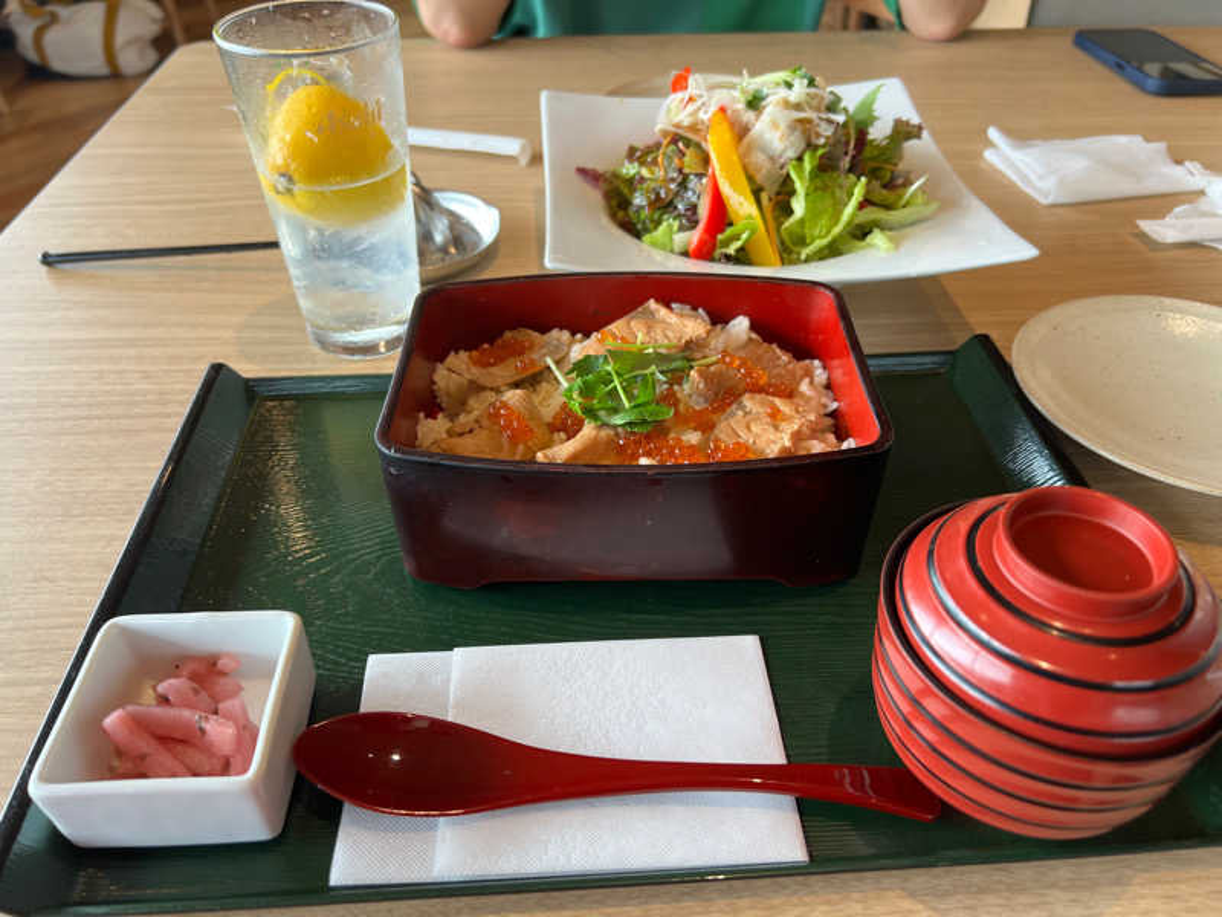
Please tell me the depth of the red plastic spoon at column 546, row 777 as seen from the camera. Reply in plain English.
Looks like 321 millimeters.
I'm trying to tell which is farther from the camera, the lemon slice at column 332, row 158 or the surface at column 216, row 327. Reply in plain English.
Probably the surface at column 216, row 327.
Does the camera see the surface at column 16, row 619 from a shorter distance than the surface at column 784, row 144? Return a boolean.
true
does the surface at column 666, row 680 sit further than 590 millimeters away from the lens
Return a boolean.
false
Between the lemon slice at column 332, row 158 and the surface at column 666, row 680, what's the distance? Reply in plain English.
My estimate is 226 millimeters.
